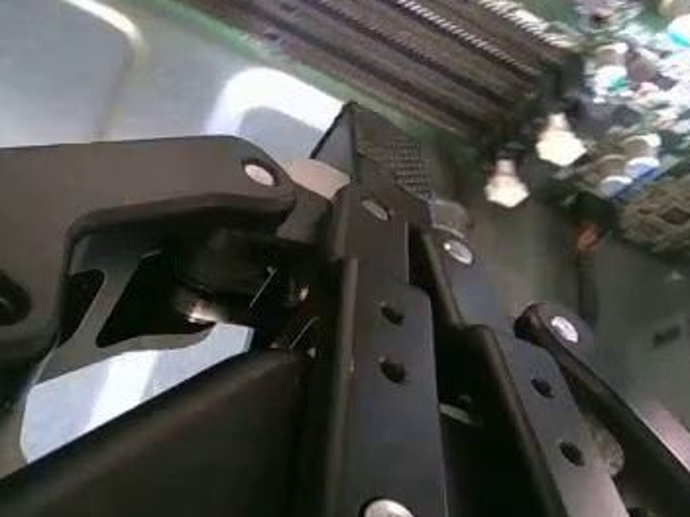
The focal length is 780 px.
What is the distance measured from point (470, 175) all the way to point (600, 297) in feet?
0.16

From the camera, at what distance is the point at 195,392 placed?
0.259 feet

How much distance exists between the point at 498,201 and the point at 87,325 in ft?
0.41

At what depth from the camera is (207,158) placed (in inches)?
4.22

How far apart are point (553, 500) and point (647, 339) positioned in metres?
0.14

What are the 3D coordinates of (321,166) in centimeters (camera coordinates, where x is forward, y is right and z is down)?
(13.3, -0.4, -1.6)

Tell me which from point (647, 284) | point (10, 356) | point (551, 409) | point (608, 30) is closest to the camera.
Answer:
point (10, 356)

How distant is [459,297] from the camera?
111mm

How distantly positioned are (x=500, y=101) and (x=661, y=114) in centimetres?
3.9

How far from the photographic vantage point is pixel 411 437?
0.08m

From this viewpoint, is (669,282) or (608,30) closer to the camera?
(608,30)

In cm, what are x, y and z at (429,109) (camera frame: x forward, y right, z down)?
(20.0, 2.2, -3.9)

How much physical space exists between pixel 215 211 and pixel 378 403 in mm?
36

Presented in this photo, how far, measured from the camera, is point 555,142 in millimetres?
180

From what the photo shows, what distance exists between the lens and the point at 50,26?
0.17 metres

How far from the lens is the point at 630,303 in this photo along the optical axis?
0.724 ft

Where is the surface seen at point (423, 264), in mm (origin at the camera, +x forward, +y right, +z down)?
(120, 12, 1)

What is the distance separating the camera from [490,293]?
118 mm

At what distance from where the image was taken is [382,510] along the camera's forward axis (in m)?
0.07

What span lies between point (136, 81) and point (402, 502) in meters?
0.14

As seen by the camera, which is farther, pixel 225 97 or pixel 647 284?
pixel 647 284

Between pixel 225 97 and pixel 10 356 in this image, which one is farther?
pixel 225 97

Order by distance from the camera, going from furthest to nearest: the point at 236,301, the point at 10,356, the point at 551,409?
the point at 236,301, the point at 551,409, the point at 10,356
